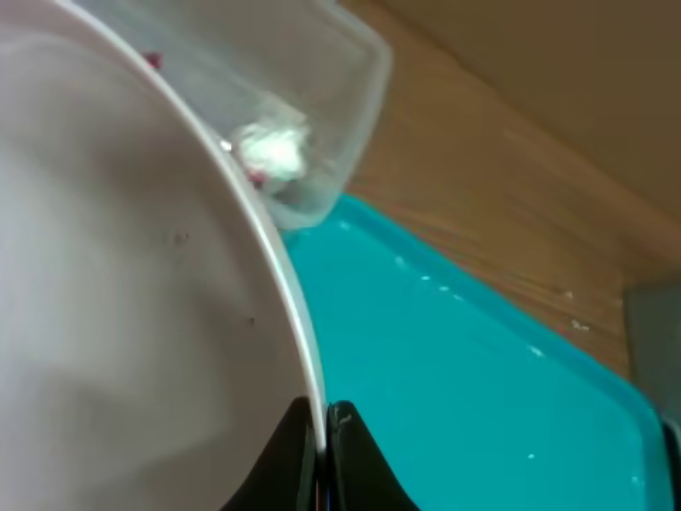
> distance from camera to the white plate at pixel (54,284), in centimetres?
That's 12.1 centimetres.
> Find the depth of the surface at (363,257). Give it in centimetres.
Depth: 37.7 centimetres.
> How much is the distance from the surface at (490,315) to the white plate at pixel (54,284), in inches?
14.5 inches
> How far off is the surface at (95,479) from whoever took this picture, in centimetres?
Estimated at 12.0 centimetres.
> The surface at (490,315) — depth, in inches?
Roughly 16.5 inches.
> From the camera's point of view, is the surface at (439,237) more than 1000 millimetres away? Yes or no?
no
